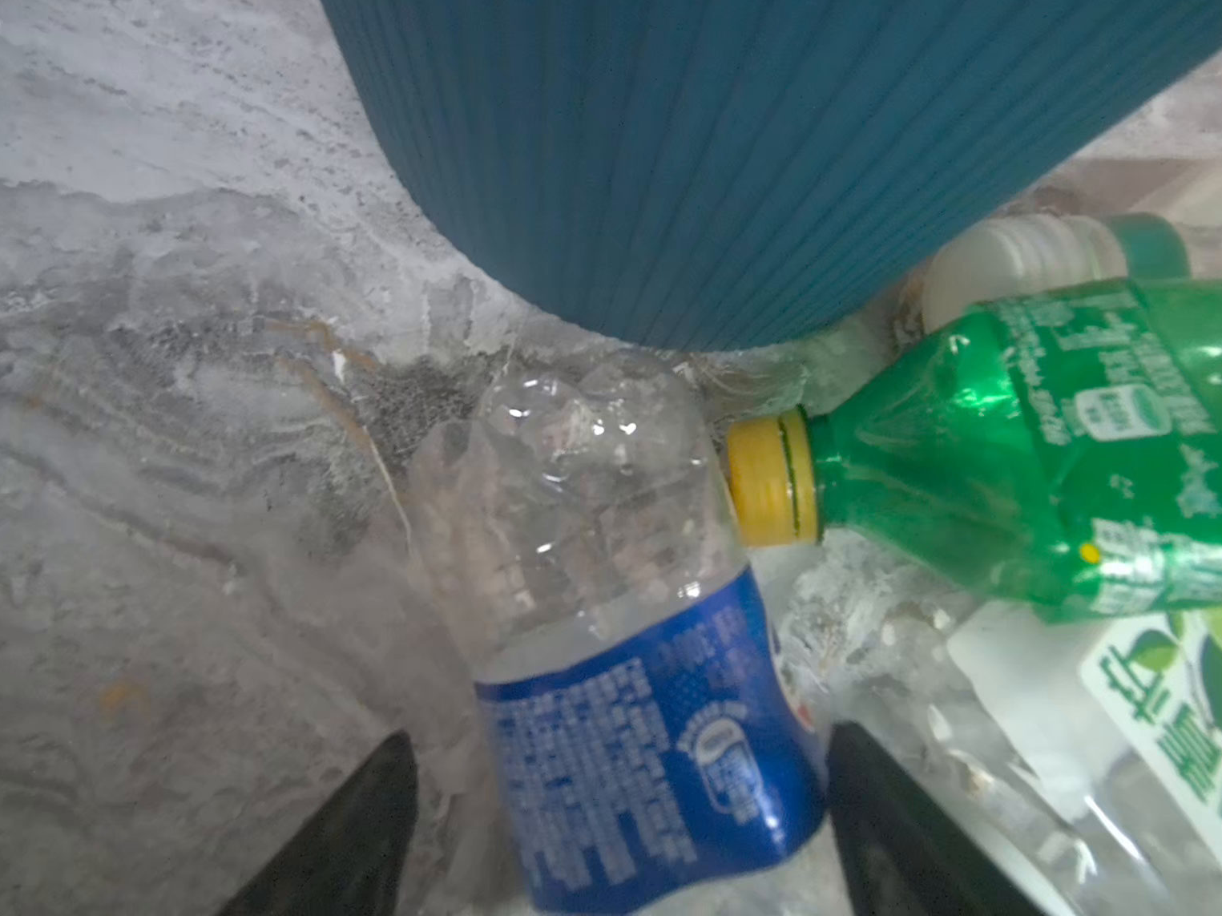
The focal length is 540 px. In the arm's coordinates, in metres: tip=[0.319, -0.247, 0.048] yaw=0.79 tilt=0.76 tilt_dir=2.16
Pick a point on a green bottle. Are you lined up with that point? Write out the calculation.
Green bottle: at (1075, 470)
Spot straight below the gripper: (618, 761)
Gap right in the picture ≈ 0.086 m
Gap up in the picture ≈ 0.047 m
Picture right, in the arm's axes = (cos(yaw), sin(yaw)) = (cos(0.79), sin(0.79)) = (0.704, 0.710)
Picture up, in the arm's axes = (-sin(yaw), cos(yaw)) = (-0.710, 0.704)
Move = gap right * picture right + gap up * picture up = 0.086 * (0.704, 0.710) + 0.047 * (-0.710, 0.704) = (0.027, 0.094) m
Goal = tip + move = (0.319, -0.247) + (0.027, 0.094) = (0.346, -0.153) m
Length of the move = sqrt(0.027^2 + 0.094^2) = 0.098 m
Lined up (within 0.02 m)? 0.098 >= 0.02, so no
